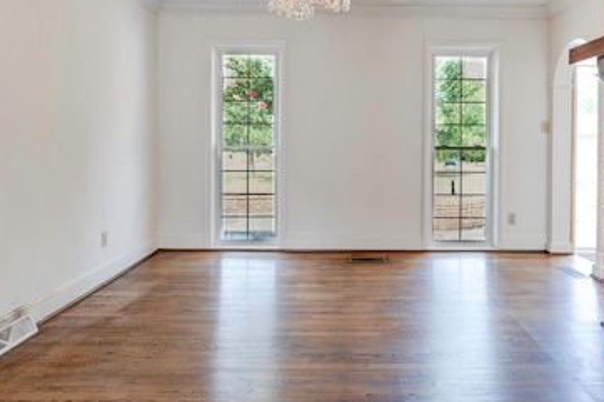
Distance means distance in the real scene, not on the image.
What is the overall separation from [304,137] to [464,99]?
1.76 metres

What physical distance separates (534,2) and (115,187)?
4.29m

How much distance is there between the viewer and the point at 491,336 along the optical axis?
9.92ft

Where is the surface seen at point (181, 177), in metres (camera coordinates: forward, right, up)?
(5.39, -1.23, 0.27)

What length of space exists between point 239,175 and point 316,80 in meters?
1.30

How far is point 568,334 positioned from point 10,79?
3610 millimetres

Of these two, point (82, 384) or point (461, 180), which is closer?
point (82, 384)

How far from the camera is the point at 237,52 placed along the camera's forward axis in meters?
5.27

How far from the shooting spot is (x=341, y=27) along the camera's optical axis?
16.5 ft

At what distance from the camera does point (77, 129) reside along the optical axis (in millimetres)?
3774

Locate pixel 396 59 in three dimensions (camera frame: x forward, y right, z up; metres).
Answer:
(5.03, 0.99, 1.48)

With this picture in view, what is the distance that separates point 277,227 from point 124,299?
6.09ft

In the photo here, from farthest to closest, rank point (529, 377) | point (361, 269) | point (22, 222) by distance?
point (361, 269) → point (22, 222) → point (529, 377)

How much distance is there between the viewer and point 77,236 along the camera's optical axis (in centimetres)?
388

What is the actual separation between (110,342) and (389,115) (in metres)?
3.29

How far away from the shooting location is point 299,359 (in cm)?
281

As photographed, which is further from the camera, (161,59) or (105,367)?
(161,59)

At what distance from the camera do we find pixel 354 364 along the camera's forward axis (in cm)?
272

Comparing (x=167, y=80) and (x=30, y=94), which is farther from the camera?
(x=167, y=80)

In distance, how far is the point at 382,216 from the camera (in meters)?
5.28

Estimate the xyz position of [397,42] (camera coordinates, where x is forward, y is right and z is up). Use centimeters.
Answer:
(501, 100, 165)

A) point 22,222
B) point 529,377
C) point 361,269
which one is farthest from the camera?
point 361,269

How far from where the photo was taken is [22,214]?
3.21 metres
